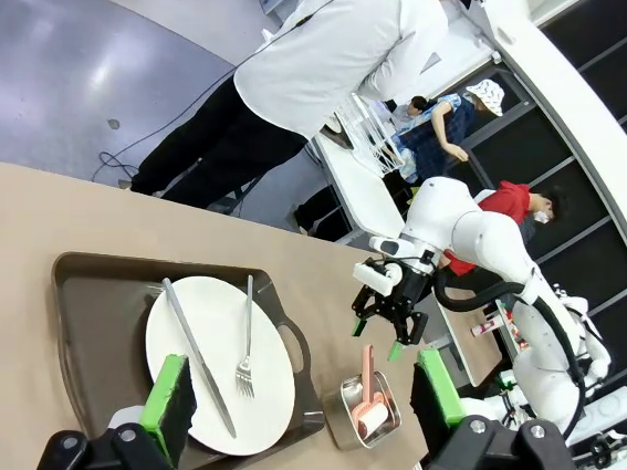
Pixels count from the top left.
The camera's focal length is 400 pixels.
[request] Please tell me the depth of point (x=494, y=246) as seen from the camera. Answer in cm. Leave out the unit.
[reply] 61
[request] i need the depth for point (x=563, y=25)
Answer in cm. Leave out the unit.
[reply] 386
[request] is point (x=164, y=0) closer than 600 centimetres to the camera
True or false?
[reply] True
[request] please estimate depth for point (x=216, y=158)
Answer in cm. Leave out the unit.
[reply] 121
